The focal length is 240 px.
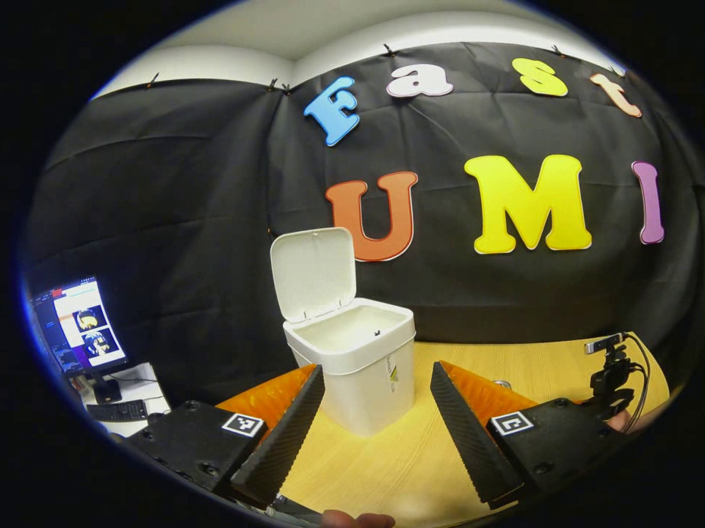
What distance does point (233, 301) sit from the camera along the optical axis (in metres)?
0.79

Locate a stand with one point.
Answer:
(609, 367)

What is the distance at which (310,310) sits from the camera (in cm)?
46.8

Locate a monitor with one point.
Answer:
(78,326)

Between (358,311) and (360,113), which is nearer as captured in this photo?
(358,311)

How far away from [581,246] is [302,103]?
1162mm

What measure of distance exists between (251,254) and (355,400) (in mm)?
702

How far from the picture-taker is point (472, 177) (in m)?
0.53

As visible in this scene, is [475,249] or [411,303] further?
[411,303]

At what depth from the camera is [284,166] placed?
82.9cm

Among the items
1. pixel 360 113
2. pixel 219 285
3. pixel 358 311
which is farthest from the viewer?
pixel 219 285

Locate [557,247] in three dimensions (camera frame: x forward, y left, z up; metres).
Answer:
(0.431, -0.521, 0.054)

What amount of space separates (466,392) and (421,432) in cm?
42.1

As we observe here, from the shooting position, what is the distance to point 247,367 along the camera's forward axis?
0.81 metres

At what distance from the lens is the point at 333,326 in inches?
19.39

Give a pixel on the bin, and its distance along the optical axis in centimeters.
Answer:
[363,359], 32.4 centimeters

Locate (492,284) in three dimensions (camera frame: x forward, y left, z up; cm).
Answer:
(54.9, -37.4, -6.1)

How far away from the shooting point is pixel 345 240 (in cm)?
50.7

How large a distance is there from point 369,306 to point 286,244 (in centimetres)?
23.9

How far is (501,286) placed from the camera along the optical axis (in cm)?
53.5
